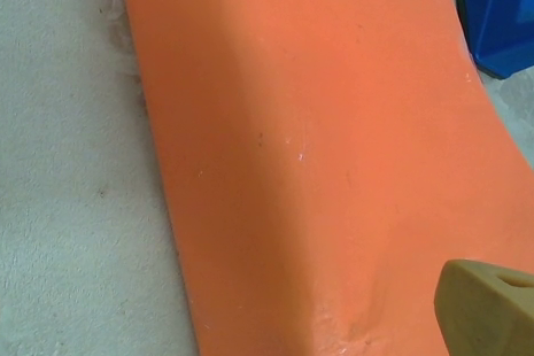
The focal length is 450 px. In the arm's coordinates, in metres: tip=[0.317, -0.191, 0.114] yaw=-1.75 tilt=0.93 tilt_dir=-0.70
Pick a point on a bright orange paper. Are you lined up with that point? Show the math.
Bright orange paper: pixel (339, 157)
Where the gripper would land if it went straight down: (67, 274)
Offset right in the picture: about 0.069 m
Offset up in the picture: about 0.041 m
Picture right, in the arm's axes = (cos(yaw), sin(yaw)) = (cos(-1.75), sin(-1.75)) = (-0.178, -0.984)
Picture up, in the arm's axes = (-sin(yaw), cos(yaw)) = (0.984, -0.178)
Move = offset right * picture right + offset up * picture up = 0.069 * (-0.178, -0.984) + 0.041 * (0.984, -0.178) = (0.028, -0.075) m
Goal = tip + move = (0.317, -0.191) + (0.028, -0.075) = (0.345, -0.266) m
Distance to move = sqrt(0.028^2 + (-0.075)^2) = 0.080 m
Lined up (within 0.02 m)? 0.080 >= 0.02, so no
